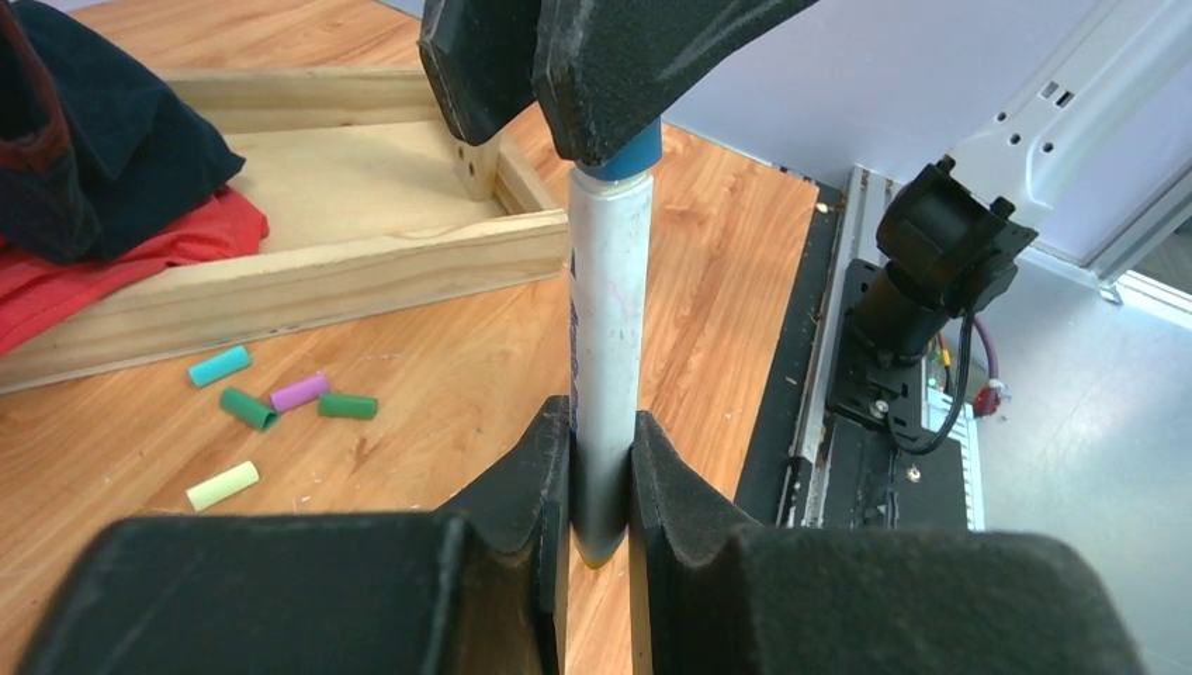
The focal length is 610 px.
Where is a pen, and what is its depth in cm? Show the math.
Location: (609, 338)
Opposite edges: (570, 337), (642, 344)
Apparent size = sqrt((642 - 570)**2 + (344 - 337)**2) = 72 px
Physical size ~ 1.2 cm
Distance from the camera = focal length * physical size / apparent size = 610 * 1.2 / 72 = 10.2 cm
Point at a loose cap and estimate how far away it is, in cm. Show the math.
Location: (249, 409)
Opposite edges: (223, 393), (272, 424)
Apparent size = sqrt((272 - 223)**2 + (424 - 393)**2) = 58 px
Physical size ~ 3.1 cm
Distance from the camera = focal length * physical size / apparent size = 610 * 3.1 / 58 = 32.6 cm
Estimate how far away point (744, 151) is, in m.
0.752
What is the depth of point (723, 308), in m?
0.489
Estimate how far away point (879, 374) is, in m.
0.464
